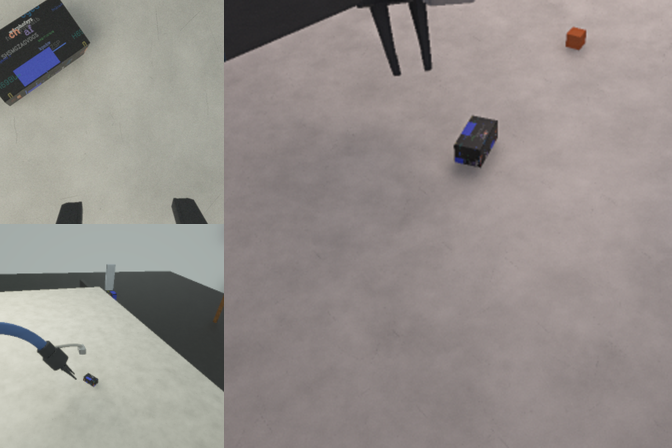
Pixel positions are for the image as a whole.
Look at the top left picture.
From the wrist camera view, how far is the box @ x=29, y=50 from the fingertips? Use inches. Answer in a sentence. The Euclidean distance from the gripper fingertips to the box @ x=29, y=50 is 4.2 in.
